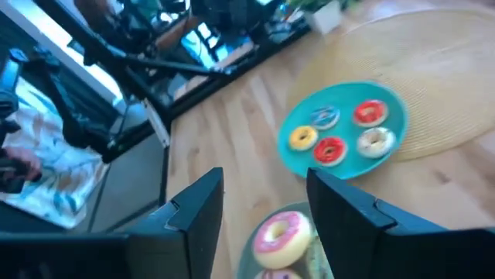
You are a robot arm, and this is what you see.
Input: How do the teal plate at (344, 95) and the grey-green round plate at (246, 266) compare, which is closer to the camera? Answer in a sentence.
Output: Comparing the teal plate at (344, 95) and the grey-green round plate at (246, 266), the smaller distance from the camera belongs to the grey-green round plate.
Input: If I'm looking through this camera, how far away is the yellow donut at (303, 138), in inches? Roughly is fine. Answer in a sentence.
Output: Measured from the camera, the yellow donut at (303, 138) is 17 in away.
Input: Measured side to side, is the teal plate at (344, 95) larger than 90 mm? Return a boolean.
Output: True
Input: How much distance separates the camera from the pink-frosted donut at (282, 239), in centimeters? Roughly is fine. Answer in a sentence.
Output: From the lens, the pink-frosted donut at (282, 239) is about 30 cm away.
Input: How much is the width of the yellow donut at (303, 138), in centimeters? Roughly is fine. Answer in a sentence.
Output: The breadth of the yellow donut at (303, 138) is about 5 cm.
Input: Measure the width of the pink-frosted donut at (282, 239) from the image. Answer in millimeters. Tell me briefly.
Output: Edge to edge, the pink-frosted donut at (282, 239) spans 80 mm.
